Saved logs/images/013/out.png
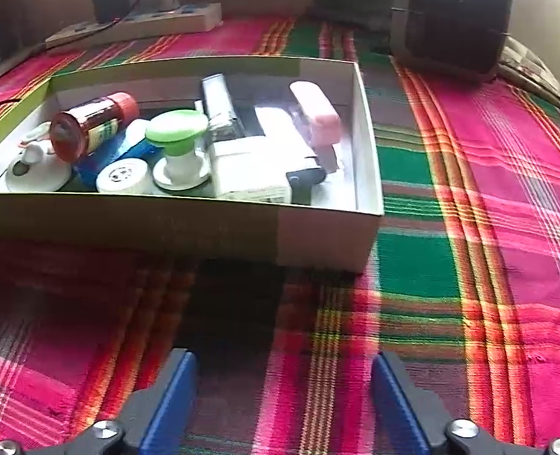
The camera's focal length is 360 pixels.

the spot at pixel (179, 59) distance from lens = 23cm.
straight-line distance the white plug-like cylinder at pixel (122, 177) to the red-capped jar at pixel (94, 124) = 5cm.
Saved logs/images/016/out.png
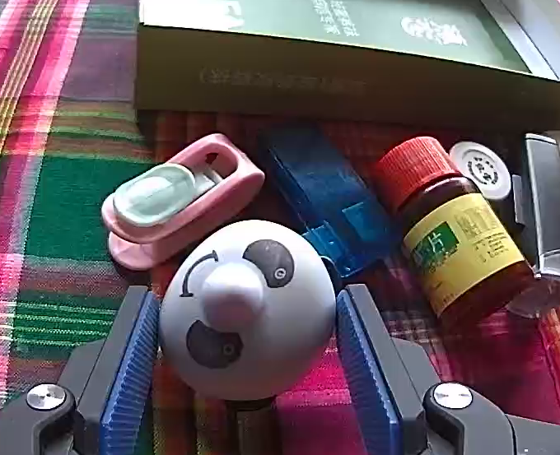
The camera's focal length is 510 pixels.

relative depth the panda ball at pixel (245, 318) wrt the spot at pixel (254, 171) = -3cm.
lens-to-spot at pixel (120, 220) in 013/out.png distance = 14cm.
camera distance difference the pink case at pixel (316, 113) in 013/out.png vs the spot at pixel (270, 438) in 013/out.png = 9cm.
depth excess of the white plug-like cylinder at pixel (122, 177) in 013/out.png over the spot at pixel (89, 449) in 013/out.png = 10cm.
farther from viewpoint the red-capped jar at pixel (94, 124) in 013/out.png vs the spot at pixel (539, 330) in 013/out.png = The red-capped jar at pixel (94, 124) in 013/out.png.
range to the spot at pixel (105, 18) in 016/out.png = 20cm.
